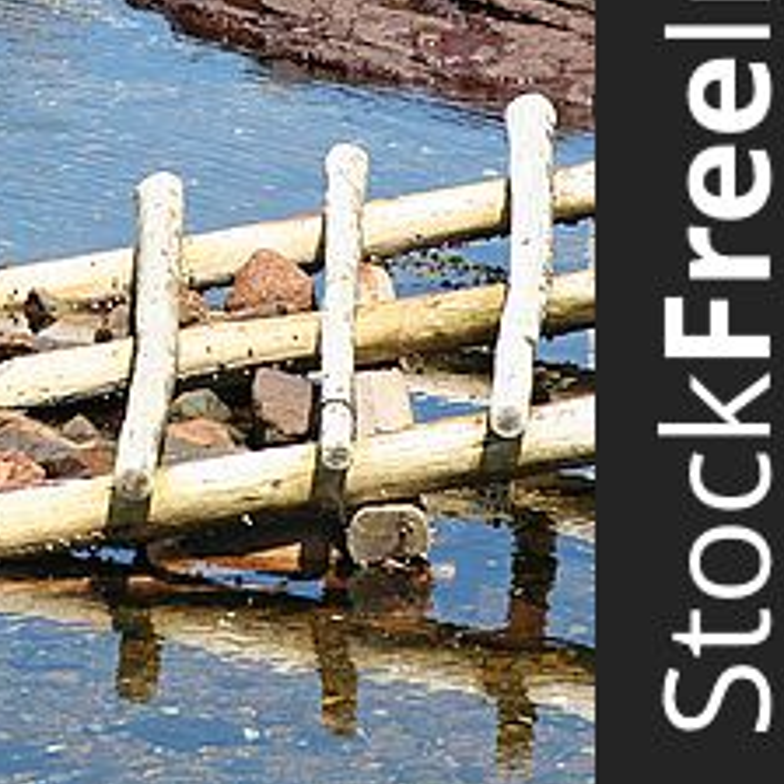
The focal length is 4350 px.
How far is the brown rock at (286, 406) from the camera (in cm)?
1506.2
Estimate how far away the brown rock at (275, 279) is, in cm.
1595.3
